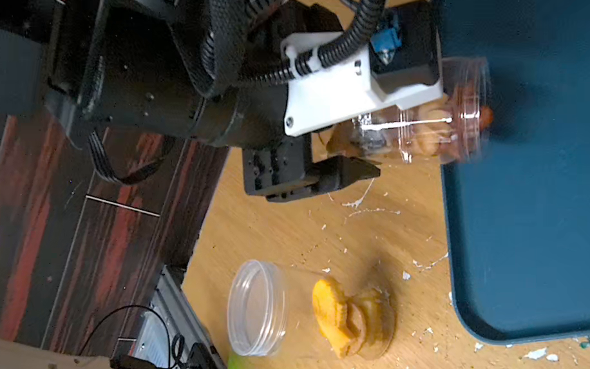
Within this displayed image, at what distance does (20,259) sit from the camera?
2.229 ft

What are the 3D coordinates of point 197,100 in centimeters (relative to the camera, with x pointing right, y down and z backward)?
(-4.6, -3.6, -22.6)

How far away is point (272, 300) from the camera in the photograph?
287 mm

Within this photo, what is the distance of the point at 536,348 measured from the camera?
0.251m

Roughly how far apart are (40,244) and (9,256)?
0.138ft

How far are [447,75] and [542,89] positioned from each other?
0.306 feet

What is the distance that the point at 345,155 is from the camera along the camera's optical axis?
0.940ft

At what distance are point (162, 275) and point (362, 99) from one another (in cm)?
64.1

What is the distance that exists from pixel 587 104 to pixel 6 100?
0.317 meters

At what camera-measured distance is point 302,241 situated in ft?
1.582

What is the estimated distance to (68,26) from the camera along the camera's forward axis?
19.9cm

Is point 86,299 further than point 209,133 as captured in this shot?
Yes

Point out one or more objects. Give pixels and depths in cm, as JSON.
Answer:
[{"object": "cookies", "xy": [435, 143], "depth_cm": 26.4}]

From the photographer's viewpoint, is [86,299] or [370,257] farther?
[86,299]

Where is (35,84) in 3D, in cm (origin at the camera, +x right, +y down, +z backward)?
(-10.8, -3.7, -20.3)

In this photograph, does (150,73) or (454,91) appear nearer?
(150,73)

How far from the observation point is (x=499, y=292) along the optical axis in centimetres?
27.9

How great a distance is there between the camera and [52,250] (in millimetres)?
696
